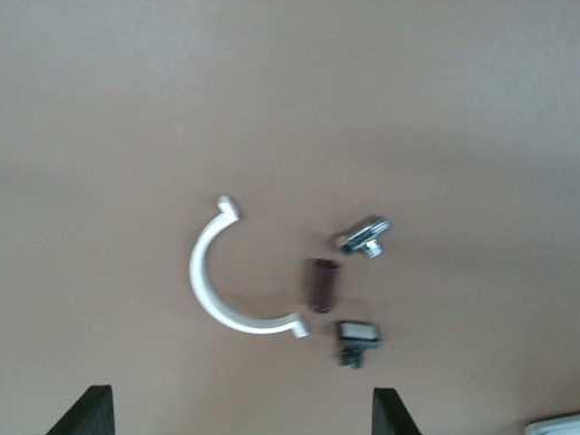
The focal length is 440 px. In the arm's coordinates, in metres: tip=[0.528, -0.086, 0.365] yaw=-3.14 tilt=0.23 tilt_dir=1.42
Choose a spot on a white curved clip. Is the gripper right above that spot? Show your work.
White curved clip: pixel (204, 292)
Spot straight below the gripper: (272, 198)
Gap right in the image ≈ -0.084 m
Gap up in the image ≈ -0.114 m
Image right, in the arm's axes = (cos(yaw), sin(yaw)) = (cos(-3.14), sin(-3.14)) = (-1.000, -0.002)
Image up, in the arm's axes = (-sin(yaw), cos(yaw)) = (0.002, -1.000)
Move = gap right · image right + gap up · image up = -0.084 · (-1.000, -0.002) + (-0.114) · (0.002, -1.000) = (0.084, 0.114) m
Goal = tip + move = (0.528, -0.086) + (0.084, 0.114) = (0.612, 0.028) m
Distance to move = √(0.084² + 0.114²) = 0.142 m
Lined up (within 0.02 m)? 0.142 ≥ 0.02, so no
